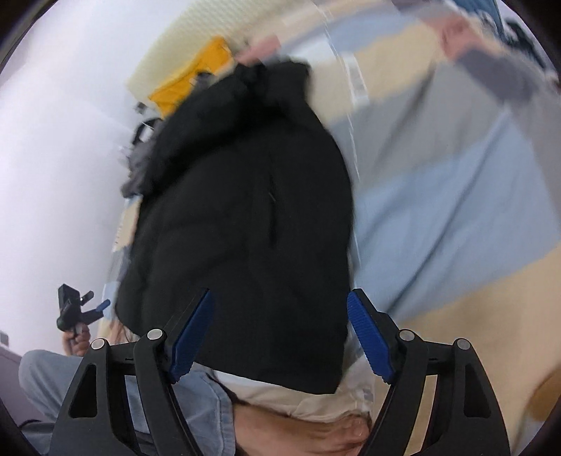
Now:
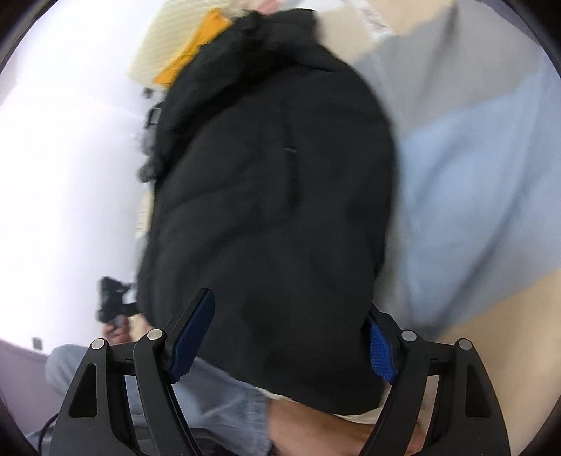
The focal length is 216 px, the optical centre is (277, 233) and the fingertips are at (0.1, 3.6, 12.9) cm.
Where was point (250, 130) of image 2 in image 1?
[241, 174]
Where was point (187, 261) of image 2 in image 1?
[181, 277]
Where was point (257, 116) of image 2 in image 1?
[247, 162]
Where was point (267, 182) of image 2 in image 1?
[252, 220]
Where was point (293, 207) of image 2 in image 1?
[271, 241]
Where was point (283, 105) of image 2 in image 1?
[270, 156]
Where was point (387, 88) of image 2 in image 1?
[353, 153]
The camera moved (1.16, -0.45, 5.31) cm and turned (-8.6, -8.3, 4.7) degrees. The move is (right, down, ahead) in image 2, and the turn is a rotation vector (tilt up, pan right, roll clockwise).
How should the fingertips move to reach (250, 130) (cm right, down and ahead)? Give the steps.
Same point in image 1: (241, 174)
Lens distortion: small
Corrected for the turn = (241, 174) rotated by (8.6, 8.3, -4.7) degrees = (265, 141)
Shift in x = 265 - 250 = 15 px
Pixels from centre = 265 - 277 = -12 px
Depth = (focal length * move right - pixels from centre * move ahead) / shift = (216 * 1.16 - (-12) * 5.31) / 15 = (250.56 - (-63.72)) / 15 = 314.28 / 15 = 21.0 cm
Right of the camera ≈ -2.9 cm
Down from the camera ≈ -11.0 cm
Offset = (right, down, depth) - fingertips = (-2.9, -11.0, 21.0) - (0.1, 3.6, 12.9) = (-3.0, -14.6, 8.1) cm
Between the fingers? no
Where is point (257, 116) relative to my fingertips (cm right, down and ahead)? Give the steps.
Same point in image 1: (247, 162)
Lens distortion: noticeable, but triangulation still works here
Corrected for the turn = (247, 162) rotated by (8.6, 8.3, -4.7) degrees = (270, 127)
Shift in x = 270 - 257 = 13 px
Pixels from centre = 270 - 277 = -7 px
Depth = (focal length * move right - pixels from centre * move ahead) / shift = (216 * 1.16 - (-7) * 5.31) / 13 = (250.56 - (-37.17)) / 13 = 287.73 / 13 = 22.1 cm
Right of the camera ≈ -2.3 cm
Down from the camera ≈ -13.3 cm
Offset = (right, down, depth) - fingertips = (-2.3, -13.3, 22.1) - (0.1, 3.6, 12.9) = (-2.4, -16.9, 9.2) cm
Between the fingers? no
